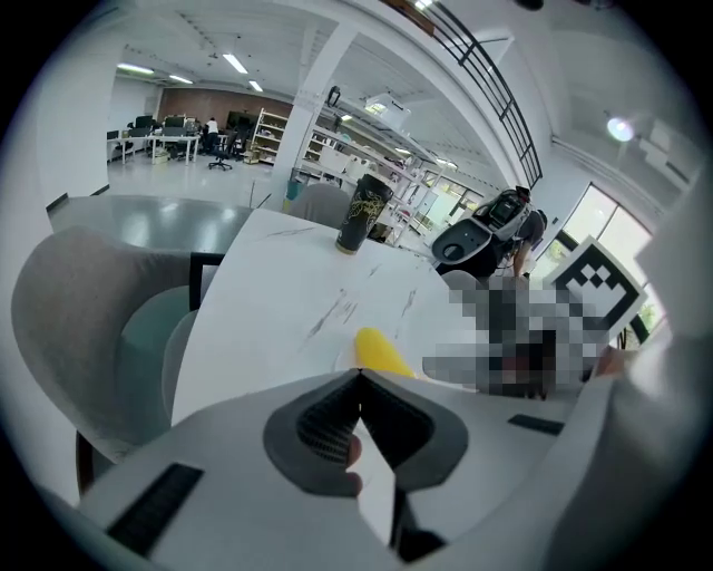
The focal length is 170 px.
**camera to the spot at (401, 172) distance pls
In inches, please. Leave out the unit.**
79.7

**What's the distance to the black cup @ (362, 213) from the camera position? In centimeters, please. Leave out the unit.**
36.2

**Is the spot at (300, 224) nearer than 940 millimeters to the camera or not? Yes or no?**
Yes

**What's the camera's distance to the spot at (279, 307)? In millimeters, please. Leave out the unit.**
230

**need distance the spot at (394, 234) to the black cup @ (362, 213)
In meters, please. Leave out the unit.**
2.820

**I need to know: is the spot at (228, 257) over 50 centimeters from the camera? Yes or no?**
No

